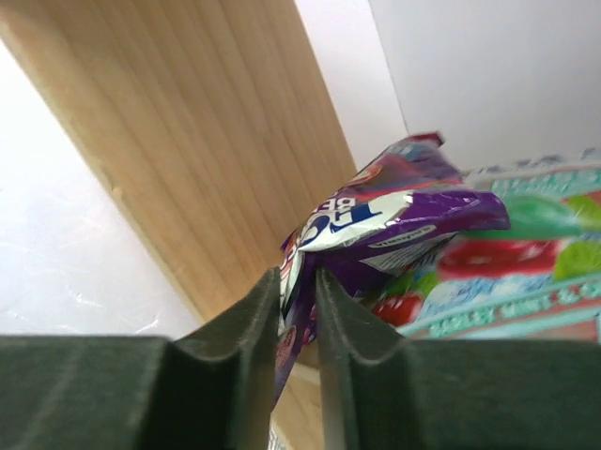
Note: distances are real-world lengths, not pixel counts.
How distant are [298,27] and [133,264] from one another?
297 mm

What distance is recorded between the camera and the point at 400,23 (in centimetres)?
48.3

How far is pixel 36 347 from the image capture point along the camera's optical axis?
34 mm

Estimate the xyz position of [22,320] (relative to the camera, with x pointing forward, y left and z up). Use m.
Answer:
(0.369, 0.282, -0.092)

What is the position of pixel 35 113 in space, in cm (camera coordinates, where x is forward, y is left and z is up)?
(34.2, 24.9, 10.8)

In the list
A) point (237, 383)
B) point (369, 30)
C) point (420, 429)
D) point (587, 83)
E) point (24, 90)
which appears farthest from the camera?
point (369, 30)

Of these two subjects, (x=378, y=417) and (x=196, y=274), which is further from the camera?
(x=196, y=274)

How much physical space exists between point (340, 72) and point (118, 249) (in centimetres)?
35.7

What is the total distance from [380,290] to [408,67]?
0.444 metres

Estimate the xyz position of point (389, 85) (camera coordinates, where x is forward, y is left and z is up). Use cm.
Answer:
(54.2, -13.0, 21.2)

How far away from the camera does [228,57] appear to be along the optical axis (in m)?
0.240

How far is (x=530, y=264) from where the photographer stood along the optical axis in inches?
5.18

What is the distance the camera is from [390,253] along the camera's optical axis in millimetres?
146

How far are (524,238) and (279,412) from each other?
8.47 inches

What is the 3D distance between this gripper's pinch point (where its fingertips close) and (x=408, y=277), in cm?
5.0

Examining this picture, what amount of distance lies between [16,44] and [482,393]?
0.213 m

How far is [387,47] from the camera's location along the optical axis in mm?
518

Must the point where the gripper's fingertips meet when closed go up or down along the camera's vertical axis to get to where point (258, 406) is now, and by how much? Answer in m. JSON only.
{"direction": "down", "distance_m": 0.018}

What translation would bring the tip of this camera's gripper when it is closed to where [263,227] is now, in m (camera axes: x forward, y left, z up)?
(0.112, 0.025, 0.020)

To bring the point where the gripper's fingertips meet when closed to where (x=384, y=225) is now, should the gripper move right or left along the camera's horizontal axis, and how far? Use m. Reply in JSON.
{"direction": "right", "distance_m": 0.030}

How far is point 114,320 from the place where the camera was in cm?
41.1

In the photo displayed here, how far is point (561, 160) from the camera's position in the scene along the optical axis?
17.5 cm

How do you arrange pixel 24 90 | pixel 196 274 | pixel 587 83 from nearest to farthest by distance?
pixel 196 274, pixel 24 90, pixel 587 83

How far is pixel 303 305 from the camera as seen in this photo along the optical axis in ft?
0.454

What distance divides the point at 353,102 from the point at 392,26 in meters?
0.110

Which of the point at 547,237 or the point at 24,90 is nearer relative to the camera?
the point at 547,237

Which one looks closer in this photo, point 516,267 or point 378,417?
point 378,417
